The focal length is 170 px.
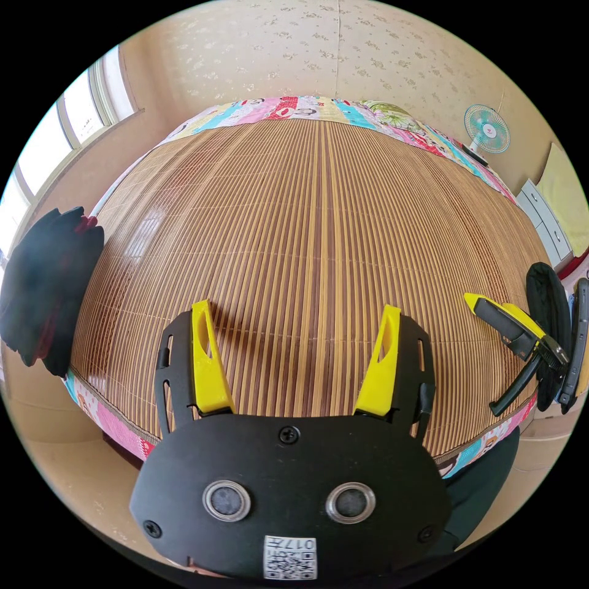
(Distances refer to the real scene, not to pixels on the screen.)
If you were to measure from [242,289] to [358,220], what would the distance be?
0.171 metres

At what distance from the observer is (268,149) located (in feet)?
0.971

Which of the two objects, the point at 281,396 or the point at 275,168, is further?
the point at 275,168

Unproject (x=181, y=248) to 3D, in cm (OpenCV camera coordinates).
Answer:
(-15.3, -6.9, 19.2)

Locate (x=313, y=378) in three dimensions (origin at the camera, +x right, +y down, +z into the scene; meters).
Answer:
(0.013, 0.066, 0.138)

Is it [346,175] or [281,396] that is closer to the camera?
[281,396]

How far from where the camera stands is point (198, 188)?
243 mm

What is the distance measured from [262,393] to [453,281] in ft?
0.875

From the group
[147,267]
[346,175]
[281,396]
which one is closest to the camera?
[281,396]

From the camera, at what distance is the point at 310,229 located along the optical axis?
7.88 inches

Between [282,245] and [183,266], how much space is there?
4.87 inches

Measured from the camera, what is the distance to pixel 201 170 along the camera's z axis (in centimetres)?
27.1

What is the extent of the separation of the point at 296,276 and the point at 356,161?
30.8 centimetres

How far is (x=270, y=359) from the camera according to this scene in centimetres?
14.4

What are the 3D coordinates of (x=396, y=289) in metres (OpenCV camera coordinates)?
(0.108, -0.012, 0.172)

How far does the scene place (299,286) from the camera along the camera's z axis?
0.171 m

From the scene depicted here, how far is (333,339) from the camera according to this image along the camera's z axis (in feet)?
0.497

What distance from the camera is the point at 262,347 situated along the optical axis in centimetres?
14.8

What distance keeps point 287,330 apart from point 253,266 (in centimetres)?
7.8

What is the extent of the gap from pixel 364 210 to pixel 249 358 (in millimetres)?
238

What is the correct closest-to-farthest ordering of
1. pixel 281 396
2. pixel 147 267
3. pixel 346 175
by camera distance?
1. pixel 281 396
2. pixel 147 267
3. pixel 346 175

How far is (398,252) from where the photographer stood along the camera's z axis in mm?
192

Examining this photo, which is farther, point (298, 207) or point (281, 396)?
point (298, 207)
